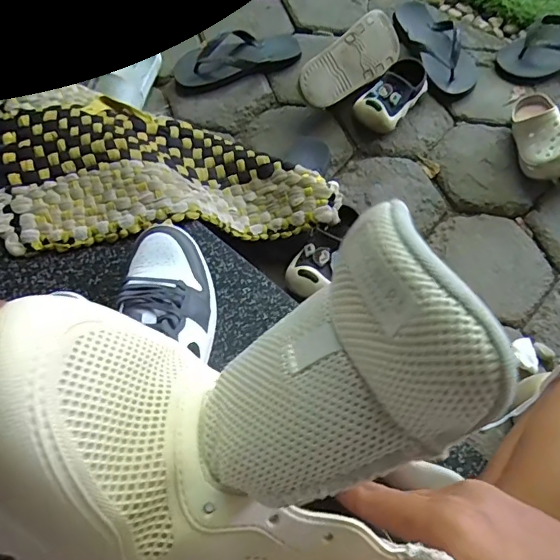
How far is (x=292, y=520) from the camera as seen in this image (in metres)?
0.179

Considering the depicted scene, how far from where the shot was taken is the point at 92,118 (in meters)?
0.729

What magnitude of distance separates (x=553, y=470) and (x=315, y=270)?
1.291ft

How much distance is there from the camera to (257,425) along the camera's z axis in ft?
0.570

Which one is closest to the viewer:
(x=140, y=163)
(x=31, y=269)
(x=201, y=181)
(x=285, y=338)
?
(x=285, y=338)

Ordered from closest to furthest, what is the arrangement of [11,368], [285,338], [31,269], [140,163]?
[11,368]
[285,338]
[31,269]
[140,163]

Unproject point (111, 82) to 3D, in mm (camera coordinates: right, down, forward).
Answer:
(-305, -357, 870)

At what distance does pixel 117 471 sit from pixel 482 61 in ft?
3.496

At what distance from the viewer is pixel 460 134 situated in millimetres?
899

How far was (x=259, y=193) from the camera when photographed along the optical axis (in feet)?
2.501

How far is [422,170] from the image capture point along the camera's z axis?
0.863 m

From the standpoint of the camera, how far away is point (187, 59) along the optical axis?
3.148 feet

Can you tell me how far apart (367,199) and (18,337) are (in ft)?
2.409

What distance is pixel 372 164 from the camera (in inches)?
34.17

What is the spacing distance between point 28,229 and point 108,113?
23.8 cm

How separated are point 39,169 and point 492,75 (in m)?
0.860

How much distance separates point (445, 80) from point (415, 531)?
0.928 metres

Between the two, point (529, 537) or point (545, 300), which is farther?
point (545, 300)

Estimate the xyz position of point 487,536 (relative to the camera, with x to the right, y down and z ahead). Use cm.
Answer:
(8.5, 10.6, 19.8)

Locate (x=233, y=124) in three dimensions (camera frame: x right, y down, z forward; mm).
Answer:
(-90, -301, 929)

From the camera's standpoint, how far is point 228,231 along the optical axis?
0.697 meters

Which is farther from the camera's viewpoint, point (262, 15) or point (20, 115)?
point (262, 15)

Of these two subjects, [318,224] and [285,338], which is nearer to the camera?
[285,338]
